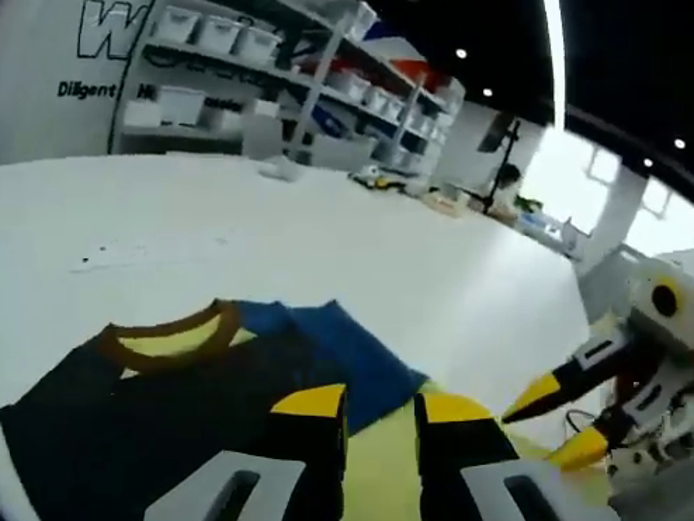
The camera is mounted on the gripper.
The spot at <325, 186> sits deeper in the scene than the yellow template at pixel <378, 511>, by 0.846 metres.
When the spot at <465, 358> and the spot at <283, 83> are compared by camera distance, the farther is the spot at <283, 83>.
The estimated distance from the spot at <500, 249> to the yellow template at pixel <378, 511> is 0.988 metres.
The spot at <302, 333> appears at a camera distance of 0.287 metres.
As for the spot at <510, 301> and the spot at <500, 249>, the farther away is the spot at <500, 249>.
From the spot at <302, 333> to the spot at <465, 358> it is 0.196 metres.
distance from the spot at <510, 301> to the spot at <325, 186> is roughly 0.695 metres
